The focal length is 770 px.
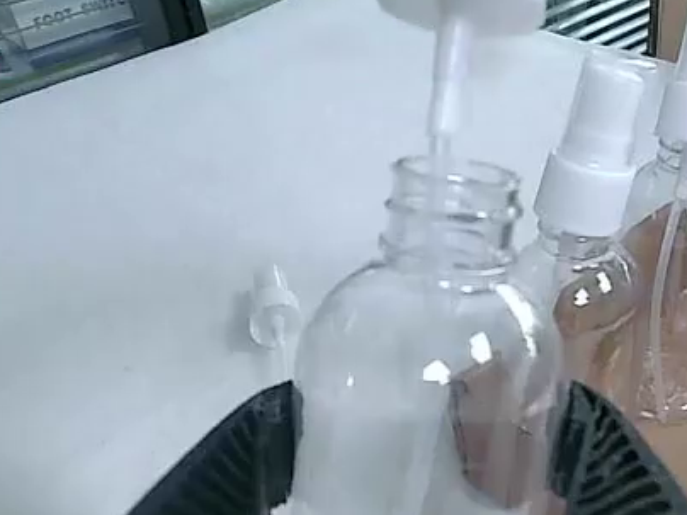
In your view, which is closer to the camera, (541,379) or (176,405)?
(541,379)

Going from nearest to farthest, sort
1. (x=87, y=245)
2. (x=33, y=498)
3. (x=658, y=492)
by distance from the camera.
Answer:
(x=658, y=492), (x=33, y=498), (x=87, y=245)

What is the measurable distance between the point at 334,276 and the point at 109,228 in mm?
149

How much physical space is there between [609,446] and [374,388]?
3.5 centimetres

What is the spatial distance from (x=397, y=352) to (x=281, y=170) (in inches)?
15.09

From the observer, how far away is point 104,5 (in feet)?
2.37

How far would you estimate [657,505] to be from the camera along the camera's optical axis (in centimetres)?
9.3

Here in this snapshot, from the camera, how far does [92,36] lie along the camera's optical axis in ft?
2.38

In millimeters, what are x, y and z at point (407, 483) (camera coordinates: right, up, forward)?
(10, -34, 116)

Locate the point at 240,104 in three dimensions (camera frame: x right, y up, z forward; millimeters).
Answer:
(-75, 112, 583)

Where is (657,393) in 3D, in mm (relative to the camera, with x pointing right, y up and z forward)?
(116, -50, 277)

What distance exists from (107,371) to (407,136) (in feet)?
0.79

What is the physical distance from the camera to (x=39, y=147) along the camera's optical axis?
570 mm

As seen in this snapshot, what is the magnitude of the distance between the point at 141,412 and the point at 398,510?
0.776 feet

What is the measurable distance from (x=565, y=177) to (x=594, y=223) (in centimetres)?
1.4

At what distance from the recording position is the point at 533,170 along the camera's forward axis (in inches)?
17.61

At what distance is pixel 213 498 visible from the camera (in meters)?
0.10

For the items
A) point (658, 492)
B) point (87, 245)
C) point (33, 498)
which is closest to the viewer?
point (658, 492)

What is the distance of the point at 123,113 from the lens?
60.0 cm

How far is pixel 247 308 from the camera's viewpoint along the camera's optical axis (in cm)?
38.1

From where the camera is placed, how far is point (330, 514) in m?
0.12

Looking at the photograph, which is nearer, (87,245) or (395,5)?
(395,5)
